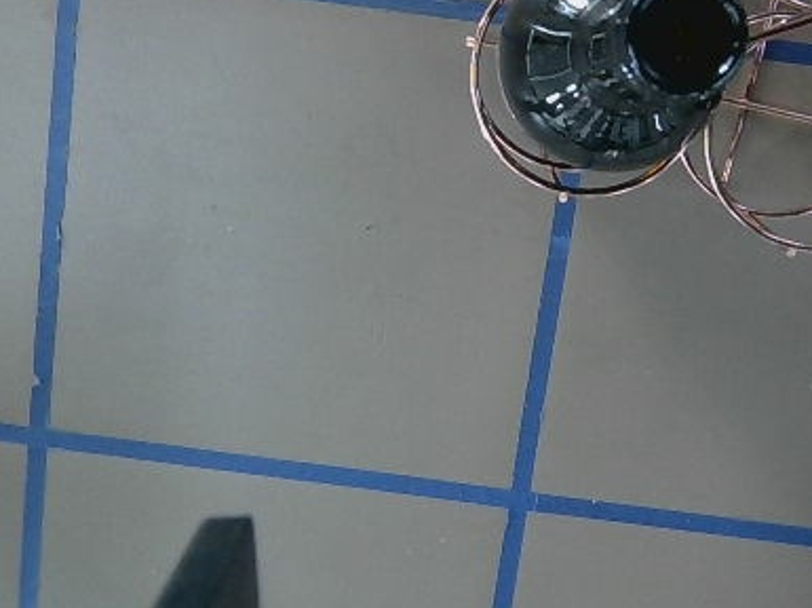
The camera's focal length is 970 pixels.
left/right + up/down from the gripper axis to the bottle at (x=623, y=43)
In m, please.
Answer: right 0.019 and up 0.081
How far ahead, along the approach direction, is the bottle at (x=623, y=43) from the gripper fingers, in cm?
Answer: 5.2
